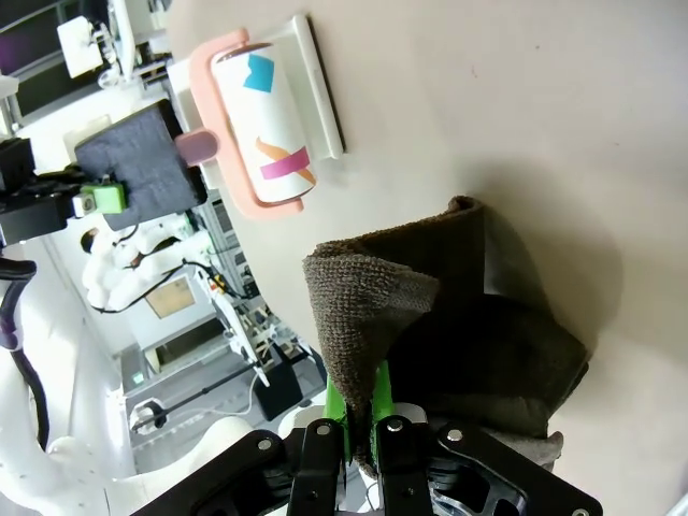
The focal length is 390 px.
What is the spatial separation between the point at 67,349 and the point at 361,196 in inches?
191.33

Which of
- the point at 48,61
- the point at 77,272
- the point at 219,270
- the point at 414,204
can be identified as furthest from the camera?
the point at 77,272

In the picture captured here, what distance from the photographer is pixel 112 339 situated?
212.87 inches

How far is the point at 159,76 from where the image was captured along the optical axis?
15.086ft

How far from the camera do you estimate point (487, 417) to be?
0.423 ft

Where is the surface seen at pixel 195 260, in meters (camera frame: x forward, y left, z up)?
(1.945, 0.769, 0.028)

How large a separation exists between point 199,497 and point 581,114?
7.06 inches

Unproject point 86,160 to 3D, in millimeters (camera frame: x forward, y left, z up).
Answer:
(256, 203, 83)

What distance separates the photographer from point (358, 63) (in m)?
0.23

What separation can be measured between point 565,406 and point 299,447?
0.589 feet

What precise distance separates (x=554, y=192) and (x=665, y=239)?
0.183 feet

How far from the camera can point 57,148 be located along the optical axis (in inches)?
175.82

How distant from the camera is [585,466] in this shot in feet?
0.65

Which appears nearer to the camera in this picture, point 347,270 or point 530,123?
point 347,270

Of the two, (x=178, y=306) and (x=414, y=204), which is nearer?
(x=414, y=204)

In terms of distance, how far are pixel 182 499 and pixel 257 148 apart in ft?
0.73

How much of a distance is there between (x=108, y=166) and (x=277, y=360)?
2615 millimetres

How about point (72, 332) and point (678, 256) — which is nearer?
point (678, 256)

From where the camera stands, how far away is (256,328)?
2.30m

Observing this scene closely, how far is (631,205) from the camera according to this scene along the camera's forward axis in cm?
12.4

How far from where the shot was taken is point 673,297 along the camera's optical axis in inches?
4.66

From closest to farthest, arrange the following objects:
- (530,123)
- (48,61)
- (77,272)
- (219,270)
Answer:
(530,123), (219,270), (48,61), (77,272)

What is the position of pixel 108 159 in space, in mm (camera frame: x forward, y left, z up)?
(257, 181, 82)
